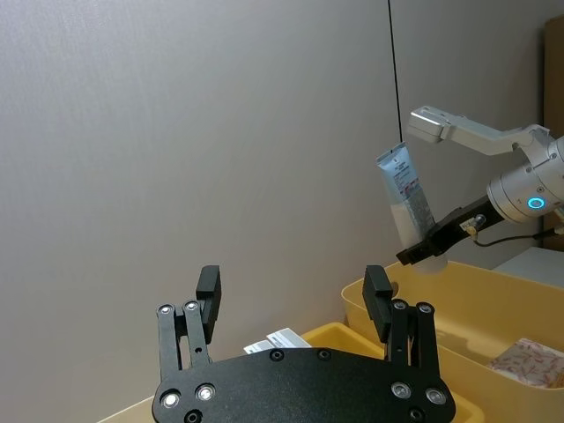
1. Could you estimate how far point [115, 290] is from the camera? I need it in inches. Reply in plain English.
Looks like 15.4 inches.
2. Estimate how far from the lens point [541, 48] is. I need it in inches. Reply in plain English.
Roughly 29.7 inches.
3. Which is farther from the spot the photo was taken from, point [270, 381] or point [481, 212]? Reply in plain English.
Point [481, 212] is the more distant one.
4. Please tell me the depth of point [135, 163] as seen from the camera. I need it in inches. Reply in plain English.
Approximately 15.2 inches.
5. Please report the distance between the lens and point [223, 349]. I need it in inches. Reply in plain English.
Approximately 18.5 inches.
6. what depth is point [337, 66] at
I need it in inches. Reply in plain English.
Its depth is about 19.8 inches.
